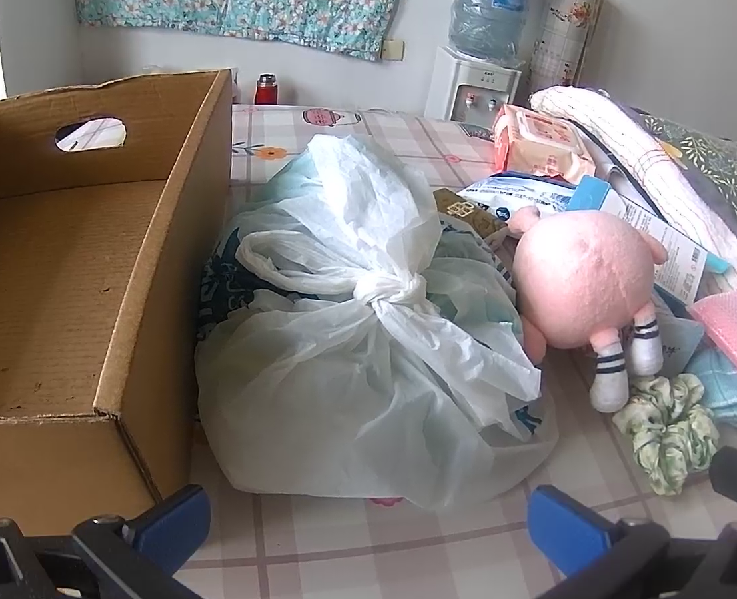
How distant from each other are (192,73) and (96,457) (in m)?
0.37

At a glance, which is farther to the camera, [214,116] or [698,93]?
[698,93]

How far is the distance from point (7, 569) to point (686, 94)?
8.496 feet

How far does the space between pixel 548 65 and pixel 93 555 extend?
2016 mm

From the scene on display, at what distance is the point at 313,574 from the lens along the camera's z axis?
0.22 metres

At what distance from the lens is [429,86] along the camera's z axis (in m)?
1.86

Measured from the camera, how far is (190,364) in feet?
0.88

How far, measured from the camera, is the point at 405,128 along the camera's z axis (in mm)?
630

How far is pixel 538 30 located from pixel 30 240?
1857 mm

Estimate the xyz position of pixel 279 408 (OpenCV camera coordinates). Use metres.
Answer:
(-0.045, 0.054, 0.245)

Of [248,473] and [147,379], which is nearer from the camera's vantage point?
[147,379]

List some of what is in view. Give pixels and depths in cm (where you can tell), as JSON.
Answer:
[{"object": "knotted white plastic bag", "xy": [365, 346], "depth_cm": 26.8}, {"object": "pink plush toy", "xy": [585, 280], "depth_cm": 28.0}, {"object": "green scrunchie", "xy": [668, 430], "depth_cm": 28.0}, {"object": "water dispenser", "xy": [488, 33]}, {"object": "empty cardboard box", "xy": [32, 293], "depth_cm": 32.4}]

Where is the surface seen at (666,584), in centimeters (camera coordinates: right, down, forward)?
(5.9, 5.4, 7.3)

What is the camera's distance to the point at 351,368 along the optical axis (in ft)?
0.84

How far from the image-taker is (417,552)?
0.24 m

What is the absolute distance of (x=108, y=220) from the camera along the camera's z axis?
1.316 feet

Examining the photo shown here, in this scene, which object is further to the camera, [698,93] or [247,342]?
[698,93]

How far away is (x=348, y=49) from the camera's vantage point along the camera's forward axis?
172.3 cm
